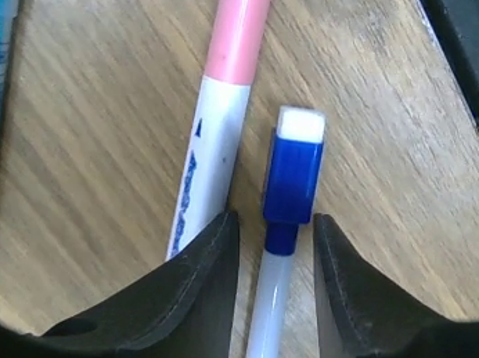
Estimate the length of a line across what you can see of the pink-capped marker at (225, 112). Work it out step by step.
True size ≈ 1.2 cm
Opposite edges: (197, 106), (243, 116)
Size in the image = sqrt((243 - 197)^2 + (116 - 106)^2) = 47 px
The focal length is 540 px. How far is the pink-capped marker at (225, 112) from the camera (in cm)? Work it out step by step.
Depth = focal length * true size / size in the image = 540 * 1.2 / 47 = 13.8 cm
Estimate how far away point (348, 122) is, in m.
0.152
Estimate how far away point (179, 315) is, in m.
0.081
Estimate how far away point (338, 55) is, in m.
0.147
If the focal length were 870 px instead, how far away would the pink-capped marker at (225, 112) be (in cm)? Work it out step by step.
Depth = focal length * true size / size in the image = 870 * 1.2 / 47 = 22.2 cm
